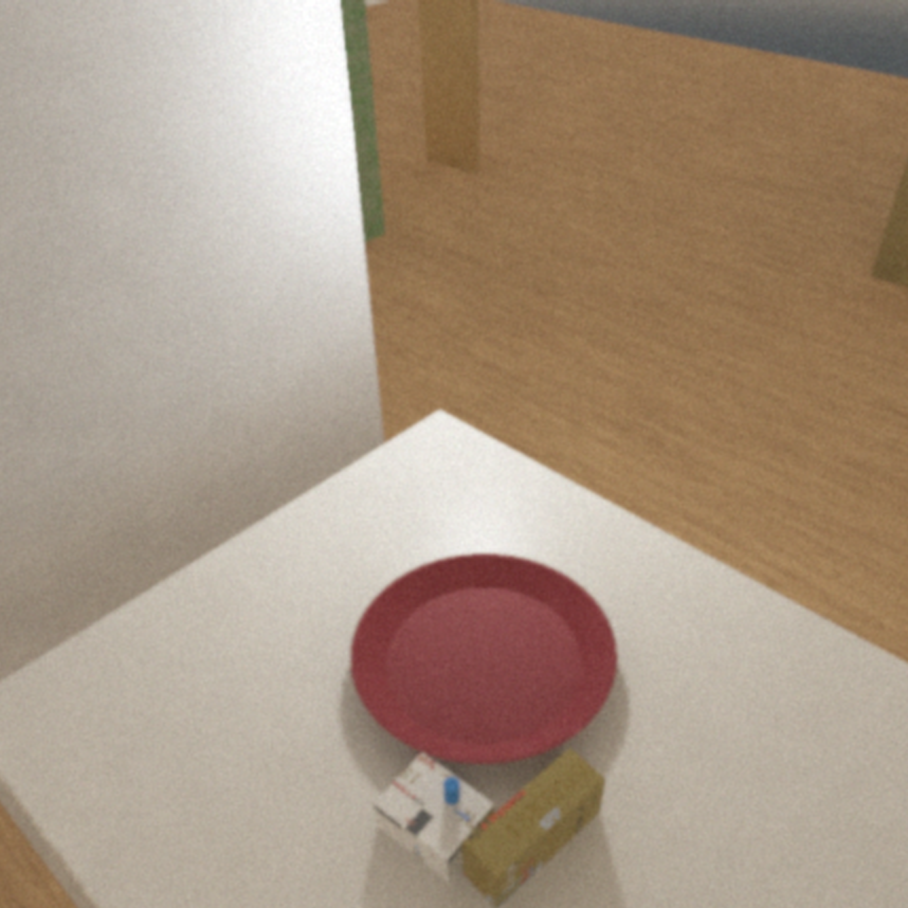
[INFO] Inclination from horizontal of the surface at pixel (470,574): 36 deg
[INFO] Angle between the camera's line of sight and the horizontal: 38 deg
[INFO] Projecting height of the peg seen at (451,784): 0.7 inches
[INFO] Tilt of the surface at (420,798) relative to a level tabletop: 0 deg
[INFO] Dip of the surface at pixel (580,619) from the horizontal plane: 35 deg
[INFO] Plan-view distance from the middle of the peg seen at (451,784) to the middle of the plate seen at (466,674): 6.0 inches
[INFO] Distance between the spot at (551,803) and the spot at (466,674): 6.6 inches
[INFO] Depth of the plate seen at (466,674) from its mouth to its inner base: 0.7 inches
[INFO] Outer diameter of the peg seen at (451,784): 0.5 inches
